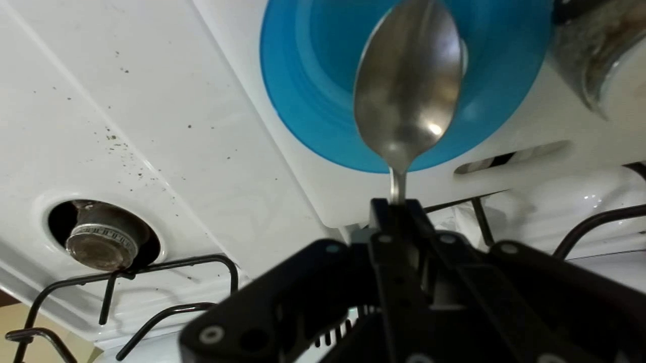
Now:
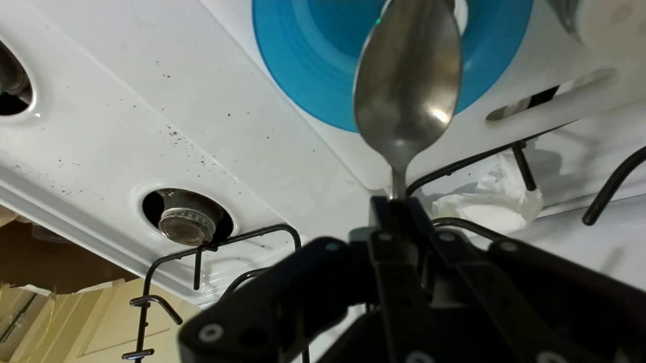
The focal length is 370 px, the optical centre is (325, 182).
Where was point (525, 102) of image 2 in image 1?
[488, 161]
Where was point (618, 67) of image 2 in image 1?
[575, 142]
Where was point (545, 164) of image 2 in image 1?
[494, 221]
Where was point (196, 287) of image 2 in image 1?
[102, 320]
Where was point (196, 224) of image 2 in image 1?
[115, 245]
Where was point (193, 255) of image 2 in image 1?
[102, 282]
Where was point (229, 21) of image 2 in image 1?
[217, 25]
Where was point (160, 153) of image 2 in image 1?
[88, 157]
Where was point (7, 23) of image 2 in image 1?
out of view
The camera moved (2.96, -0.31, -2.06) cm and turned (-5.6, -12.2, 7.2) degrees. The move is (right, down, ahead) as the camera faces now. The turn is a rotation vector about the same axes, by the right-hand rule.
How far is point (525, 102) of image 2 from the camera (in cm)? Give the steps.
In image 1: (488, 161)
Lens distortion: small
Without the rotation = (488, 161) rotated by (5.6, 12.2, -7.2) degrees = (590, 90)
Shift in x = 590 − 525 = 65 px
Pixels from centre = 590 − 325 = 265 px
Depth = (focal length × move right − pixels from centre × move ahead) / shift = (370 × 2.96 − 265 × (-2.06)) / 65 = (1095.2 − (-545.9)) / 65 = 1641.1 / 65 = 25.2 cm
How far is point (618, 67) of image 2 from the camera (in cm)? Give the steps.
In image 1: (575, 142)
Lens distortion: small
Without the rotation = (575, 142) rotated by (5.6, 12.2, -7.2) degrees = (707, 49)
Shift in x = 707 − 618 = 89 px
Pixels from centre = 707 − 325 = 382 px
Depth = (focal length × move right − pixels from centre × move ahead) / shift = (370 × 2.96 − 382 × (-2.06)) / 89 = (1095.2 − (-786.92)) / 89 = 1882.12 / 89 = 21.1 cm
